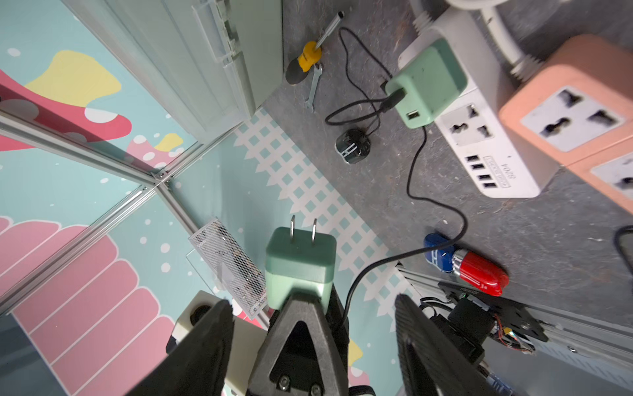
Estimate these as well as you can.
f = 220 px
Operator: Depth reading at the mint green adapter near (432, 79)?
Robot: 15.6 cm
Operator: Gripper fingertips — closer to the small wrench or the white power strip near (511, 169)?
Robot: The white power strip
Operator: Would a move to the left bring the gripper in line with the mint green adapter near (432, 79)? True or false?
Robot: False
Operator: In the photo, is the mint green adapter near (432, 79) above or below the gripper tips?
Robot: Above
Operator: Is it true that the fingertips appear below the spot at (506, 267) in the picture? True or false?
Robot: True
